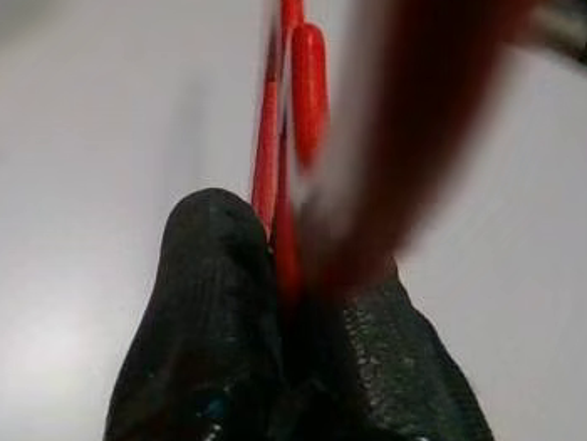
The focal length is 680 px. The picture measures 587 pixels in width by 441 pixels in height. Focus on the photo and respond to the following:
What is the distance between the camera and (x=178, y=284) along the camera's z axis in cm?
7.4

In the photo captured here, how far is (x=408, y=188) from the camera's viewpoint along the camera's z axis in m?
0.084

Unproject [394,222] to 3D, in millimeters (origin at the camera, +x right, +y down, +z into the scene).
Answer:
(12, 0, 84)

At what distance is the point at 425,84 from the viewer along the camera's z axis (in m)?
0.077

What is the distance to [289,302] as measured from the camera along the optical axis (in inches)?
3.17

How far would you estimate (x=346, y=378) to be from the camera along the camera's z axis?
64mm

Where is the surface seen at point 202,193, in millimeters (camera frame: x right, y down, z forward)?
(-12, -4, 91)

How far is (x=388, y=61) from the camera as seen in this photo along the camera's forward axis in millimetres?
77

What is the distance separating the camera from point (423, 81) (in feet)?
0.251

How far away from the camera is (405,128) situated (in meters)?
0.080

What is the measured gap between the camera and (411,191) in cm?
8.4

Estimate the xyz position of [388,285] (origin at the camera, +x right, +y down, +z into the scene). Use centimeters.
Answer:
(1.1, 0.7, 7.9)
